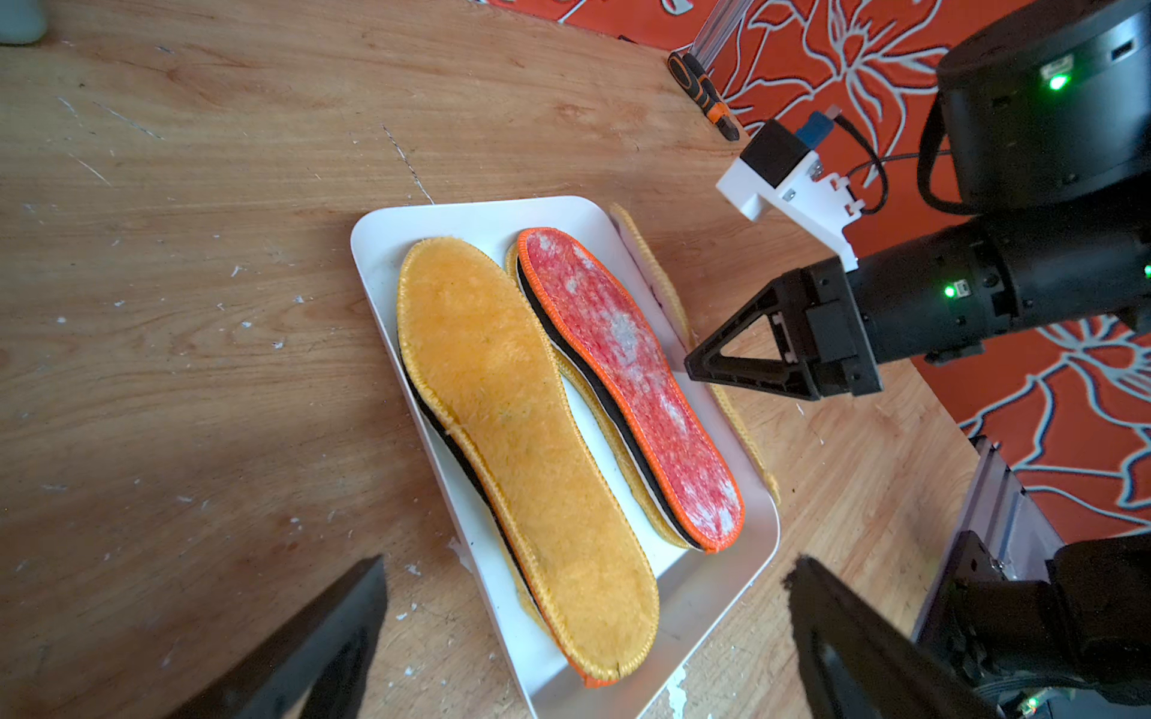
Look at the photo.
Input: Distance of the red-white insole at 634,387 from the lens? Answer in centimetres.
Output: 27.0
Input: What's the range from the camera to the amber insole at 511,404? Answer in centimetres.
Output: 21.4
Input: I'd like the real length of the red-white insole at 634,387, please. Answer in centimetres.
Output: 23.6
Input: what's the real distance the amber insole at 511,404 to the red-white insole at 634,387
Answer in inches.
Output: 3.6
